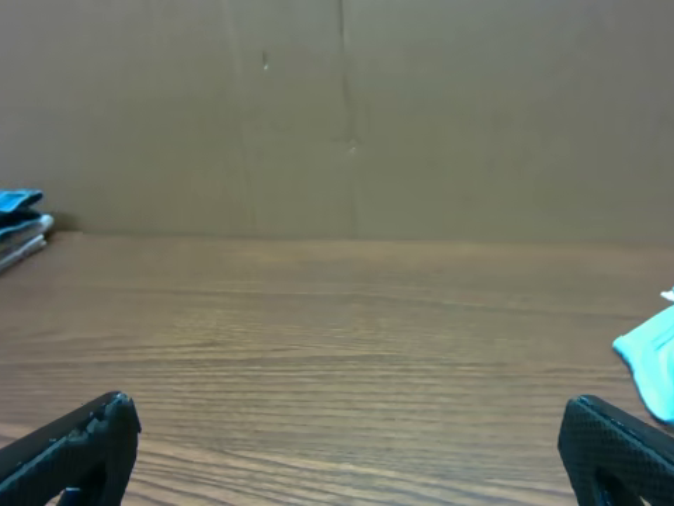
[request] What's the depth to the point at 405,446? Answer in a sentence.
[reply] That's 12.5 in.
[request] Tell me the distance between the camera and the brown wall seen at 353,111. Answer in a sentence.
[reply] It's 22.6 in away.
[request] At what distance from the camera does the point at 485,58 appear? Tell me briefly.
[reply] Around 20.4 in.
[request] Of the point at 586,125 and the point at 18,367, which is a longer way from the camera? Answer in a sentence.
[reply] The point at 586,125 is the more distant one.
